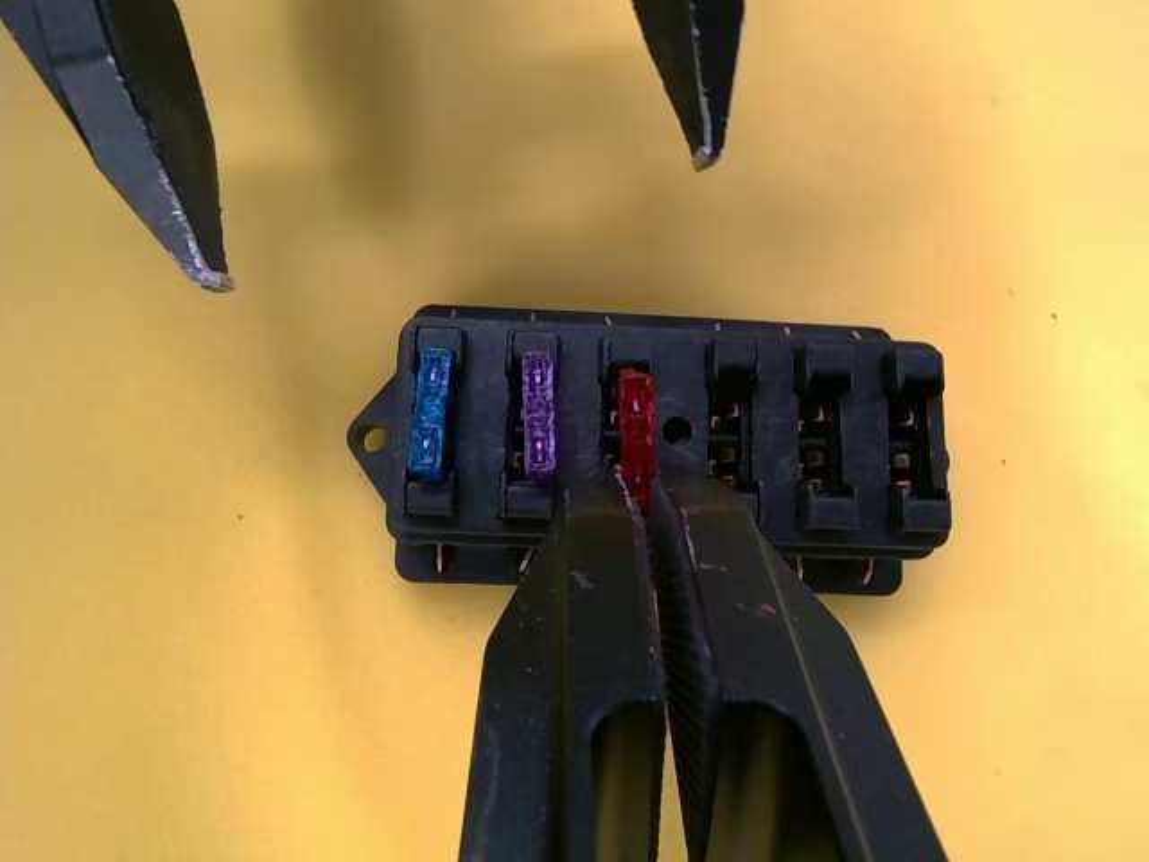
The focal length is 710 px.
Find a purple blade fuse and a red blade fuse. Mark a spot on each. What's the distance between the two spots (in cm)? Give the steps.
Purple blade fuse: pixel (535, 417), depth ≈ 11.1 cm
Red blade fuse: pixel (631, 417), depth ≈ 11.1 cm
Difference in the image plane ≈ 1.5 cm
Depth difference = 11.1 - 11.1 = 0.0 cm
Straight-line distance = √(difference in the image plane² + depth difference²) = √(1.5² + 0.0²) = 1.5 cm
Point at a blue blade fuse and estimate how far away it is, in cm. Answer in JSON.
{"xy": [429, 417], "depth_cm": 10.8}
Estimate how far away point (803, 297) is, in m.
0.147
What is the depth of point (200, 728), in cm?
12.0
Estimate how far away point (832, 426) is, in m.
0.117
